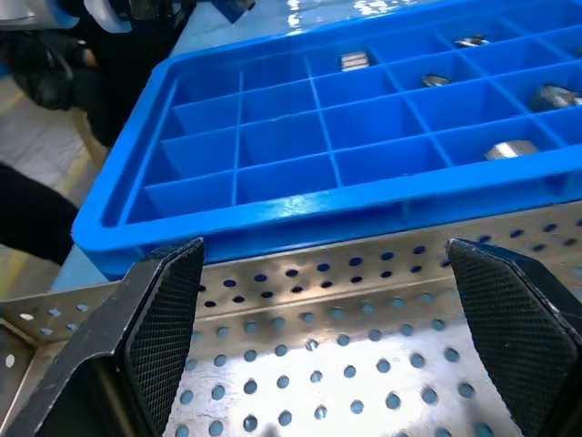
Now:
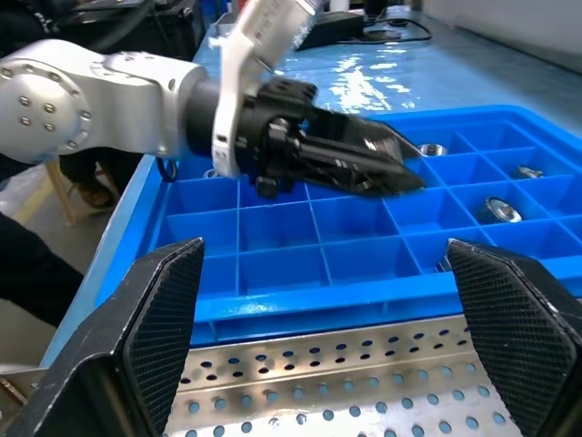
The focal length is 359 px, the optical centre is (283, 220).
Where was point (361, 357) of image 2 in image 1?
[381, 274]
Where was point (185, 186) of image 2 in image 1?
[184, 109]
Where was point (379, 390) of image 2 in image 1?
[404, 311]
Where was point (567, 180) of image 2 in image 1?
out of view
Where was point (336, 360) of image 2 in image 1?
[351, 280]
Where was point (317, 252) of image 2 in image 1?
[327, 159]
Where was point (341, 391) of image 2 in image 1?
[361, 314]
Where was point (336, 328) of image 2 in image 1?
[347, 238]
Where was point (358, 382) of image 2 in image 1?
[380, 305]
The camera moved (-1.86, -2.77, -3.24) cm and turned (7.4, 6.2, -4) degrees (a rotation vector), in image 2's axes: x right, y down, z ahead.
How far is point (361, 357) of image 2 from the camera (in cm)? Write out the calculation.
In image 1: (381, 274)
Lens distortion: small
With the camera's turn undone = (381, 274) rotated by (-7.4, -6.2, 4) degrees = (337, 326)
Shift in y = 326 - 357 = -31 px
Pixels from centre = 326 - 220 = 106 px
Depth = (focal length × move down - pixels from centre × move ahead) / shift = (359 × (-2.77) - 106 × (-3.24)) / (-31) = (-994.43 - (-343.44)) / (-31) = -650.99 / (-31) = 21.0 cm
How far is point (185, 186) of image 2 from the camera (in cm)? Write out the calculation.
In image 1: (184, 109)
Lens distortion: small
With the camera's turn undone = (184, 109) rotated by (-7.4, -6.2, 4) degrees = (151, 147)
Shift in y = 147 - 186 = -39 px
Pixels from centre = 147 - 220 = -73 px
Depth = (focal length × move down - pixels from centre × move ahead) / shift = (359 × (-2.77) - (-73) × (-3.24)) / (-39) = (-994.43 - 236.52) / (-39) = -1230.95 / (-39) = 31.6 cm
